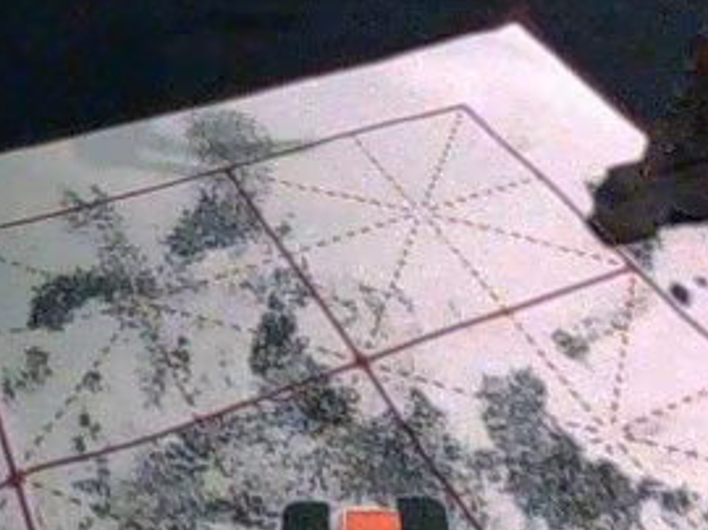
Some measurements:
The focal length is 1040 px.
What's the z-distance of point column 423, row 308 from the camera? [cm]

approx. 31.3 cm

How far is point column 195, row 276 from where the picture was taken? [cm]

approx. 31.8 cm

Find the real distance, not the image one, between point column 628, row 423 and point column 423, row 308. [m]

approx. 0.067 m

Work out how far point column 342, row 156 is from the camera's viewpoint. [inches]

approx. 14.5 in

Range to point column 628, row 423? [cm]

approx. 28.5 cm

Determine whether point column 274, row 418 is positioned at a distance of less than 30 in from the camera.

yes

